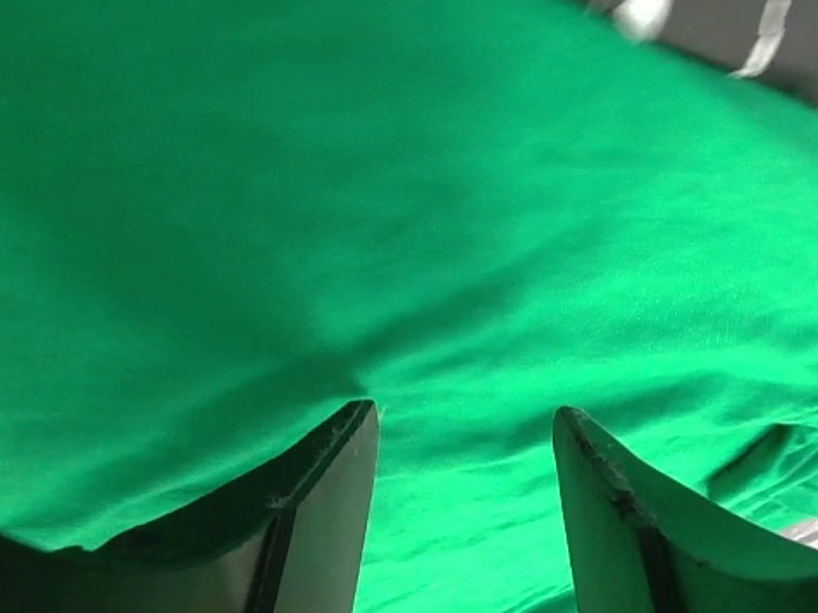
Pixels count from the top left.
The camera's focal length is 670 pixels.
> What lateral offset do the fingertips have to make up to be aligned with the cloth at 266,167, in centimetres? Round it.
Should be 3cm left.
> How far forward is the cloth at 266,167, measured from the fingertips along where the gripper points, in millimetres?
8mm forward.
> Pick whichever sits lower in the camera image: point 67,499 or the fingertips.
In the camera image, point 67,499 appears lower than the fingertips.
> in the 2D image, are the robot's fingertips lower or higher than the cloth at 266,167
In the 2D image, the robot's fingertips appear lower than the cloth at 266,167.
